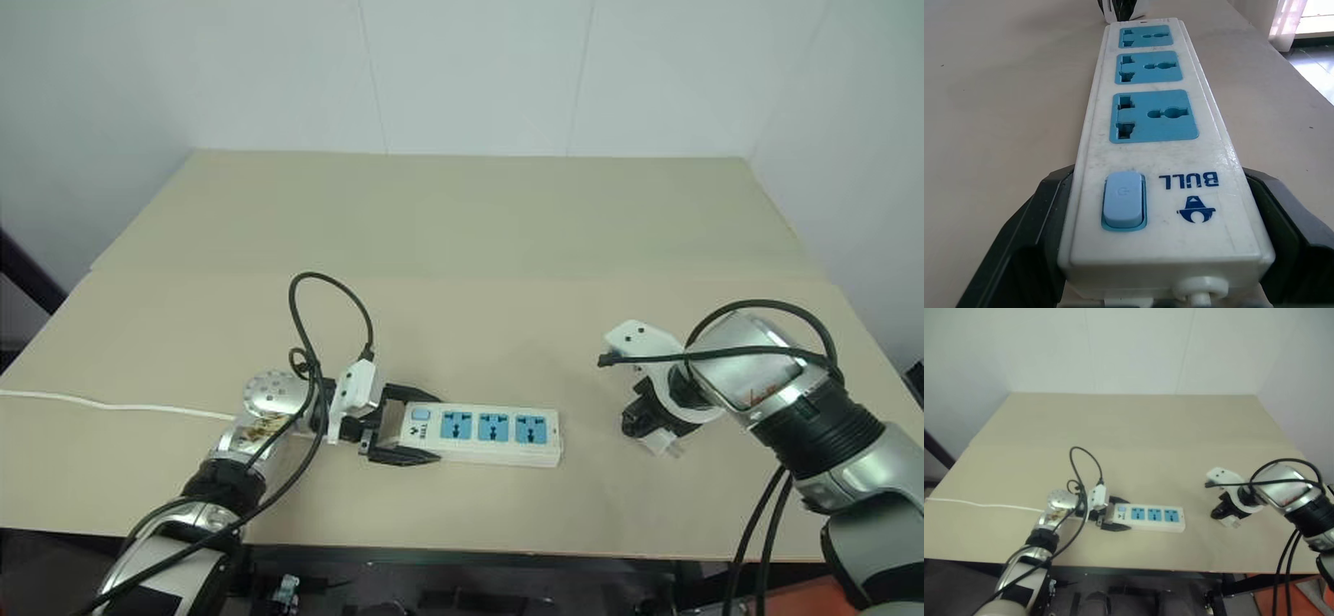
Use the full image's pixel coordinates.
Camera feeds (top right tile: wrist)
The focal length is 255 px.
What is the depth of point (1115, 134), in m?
0.096
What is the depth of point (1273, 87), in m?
0.175
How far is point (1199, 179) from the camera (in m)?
0.077
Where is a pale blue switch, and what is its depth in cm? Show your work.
Location: (1123, 200)
Edge pixels: (1104, 200), (1143, 200)
Size in pixels = 1143 − 1104 = 39 px
True size ≈ 1.1 cm
Distance from the camera = focal length × true size ÷ size in pixels = 255 × 1.1 ÷ 39 = 7.2 cm
